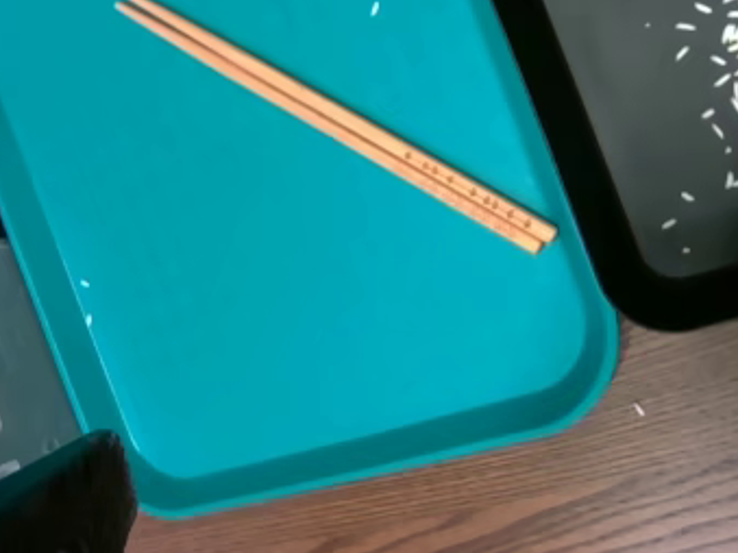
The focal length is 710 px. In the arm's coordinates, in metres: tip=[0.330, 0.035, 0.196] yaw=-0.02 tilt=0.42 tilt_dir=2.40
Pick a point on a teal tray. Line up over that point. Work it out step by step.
Teal tray: at (310, 336)
Going straight down, the gripper lands at: (629, 226)
Offset right in the picture ≈ -0.151 m
Offset up in the picture ≈ -0.064 m
Picture right, in the arm's axes = (cos(yaw), sin(yaw)) = (cos(-0.02), sin(-0.02)) = (1.000, -0.020)
Picture up, in the arm's axes = (-sin(yaw), cos(yaw)) = (0.020, 1.000)
Move = offset right × picture right + offset up × picture up = -0.151 × (1.000, -0.020) + (-0.064) × (0.020, 1.000) = (-0.152, -0.061) m
Goal = tip + move = (0.330, 0.035) + (-0.152, -0.061) = (0.178, -0.026) m
Distance to move = √((-0.152)² + (-0.061)²) = 0.164 m
Lined up before moving (within 0.02 m)? 0.164 ≥ 0.02, so no
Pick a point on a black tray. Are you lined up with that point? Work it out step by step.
Black tray: at (634, 142)
Going straight down, the gripper lands at: (629, 226)
Offset right in the picture ≈ 0.000 m
Offset up in the picture ≈ 0.034 m
Picture right, in the arm's axes = (cos(yaw), sin(yaw)) = (cos(-0.02), sin(-0.02)) = (1.000, -0.020)
Picture up, in the arm's axes = (-sin(yaw), cos(yaw)) = (0.020, 1.000)
Move = offset right × picture right + offset up × picture up = 0.000 × (1.000, -0.020) + 0.034 × (0.020, 1.000) = (0.001, 0.034) m
Goal = tip + move = (0.330, 0.035) + (0.001, 0.034) = (0.331, 0.069) m
Distance to move = √(0.001² + 0.034²) = 0.034 m
Lined up (within 0.02 m)? 0.034 ≥ 0.02, so no
